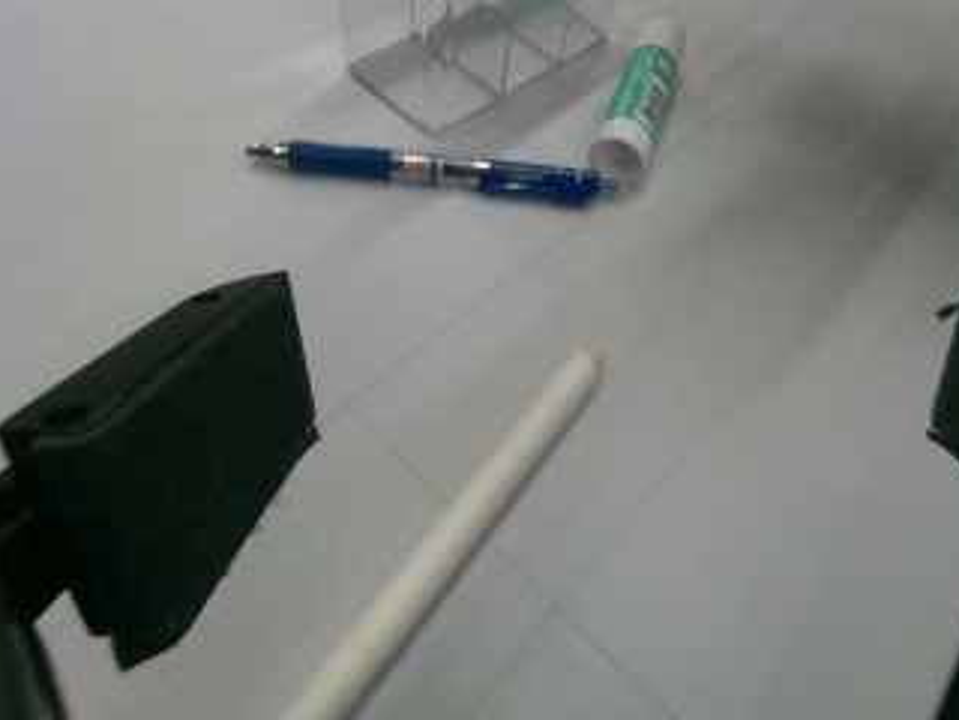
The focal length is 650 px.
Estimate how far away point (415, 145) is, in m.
0.275
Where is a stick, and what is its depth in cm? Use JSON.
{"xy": [469, 520], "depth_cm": 19.2}
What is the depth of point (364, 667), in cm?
16.8
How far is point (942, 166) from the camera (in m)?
0.345
